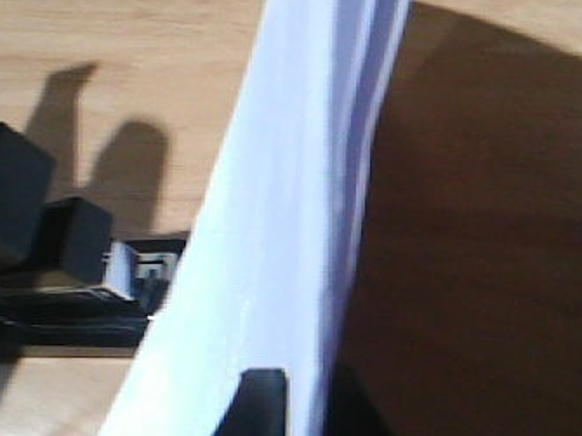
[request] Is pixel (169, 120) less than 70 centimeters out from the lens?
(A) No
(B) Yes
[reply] (B)
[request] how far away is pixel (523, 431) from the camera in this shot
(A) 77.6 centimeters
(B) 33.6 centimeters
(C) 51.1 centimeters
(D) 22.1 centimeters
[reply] (D)
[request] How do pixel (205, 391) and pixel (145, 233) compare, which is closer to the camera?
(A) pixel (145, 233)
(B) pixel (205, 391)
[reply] (B)
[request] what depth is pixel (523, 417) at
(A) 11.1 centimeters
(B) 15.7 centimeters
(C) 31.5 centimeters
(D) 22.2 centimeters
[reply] (D)
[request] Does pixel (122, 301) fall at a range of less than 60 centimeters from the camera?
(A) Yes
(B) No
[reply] (A)
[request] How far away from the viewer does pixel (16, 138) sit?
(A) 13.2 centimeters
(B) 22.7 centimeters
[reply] (B)
